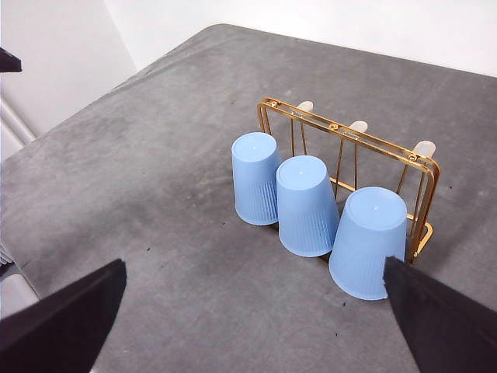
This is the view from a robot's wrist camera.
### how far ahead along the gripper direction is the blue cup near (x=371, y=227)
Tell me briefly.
Estimated 0.185 meters.

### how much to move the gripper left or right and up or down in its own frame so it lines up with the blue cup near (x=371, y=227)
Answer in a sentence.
You'd move 0.108 meters right and 0.082 meters down.

